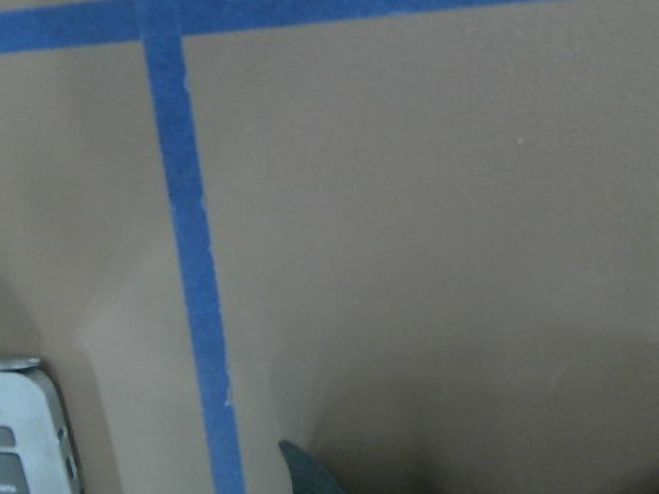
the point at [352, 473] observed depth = 18.3 cm.
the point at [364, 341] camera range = 16.8 cm.
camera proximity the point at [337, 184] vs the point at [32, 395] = The point at [337, 184].
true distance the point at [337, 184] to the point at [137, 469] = 11.4 cm.
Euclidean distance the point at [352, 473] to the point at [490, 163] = 9.6 cm.
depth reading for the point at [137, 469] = 19.9 cm.
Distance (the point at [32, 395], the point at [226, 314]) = 6.6 cm.
